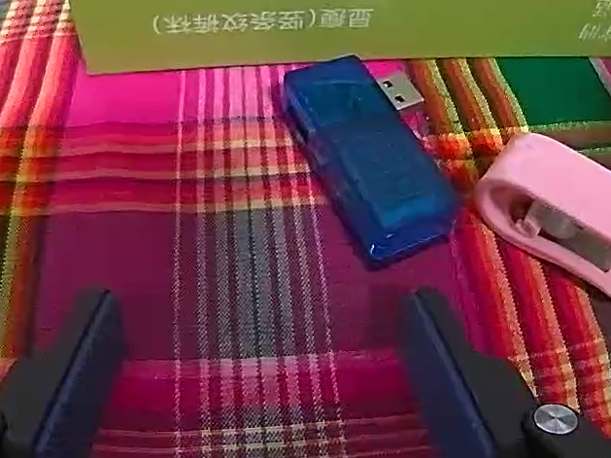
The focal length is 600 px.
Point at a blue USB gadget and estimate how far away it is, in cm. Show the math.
Location: (390, 190)
Endpoints: (320, 181), (409, 130)
Size in the image = sqrt((409 - 320)^2 + (181 - 130)^2) = 103 px
Physical size ≈ 2.4 cm
Depth = focal length * physical size / size in the image = 600 * 2.4 / 103 = 14.0 cm
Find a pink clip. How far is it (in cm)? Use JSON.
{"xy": [546, 198], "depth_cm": 11.8}
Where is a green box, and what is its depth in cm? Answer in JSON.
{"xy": [320, 10], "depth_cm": 15.5}
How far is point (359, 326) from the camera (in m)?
0.122
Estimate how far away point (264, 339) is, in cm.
12.1
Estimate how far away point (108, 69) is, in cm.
16.5
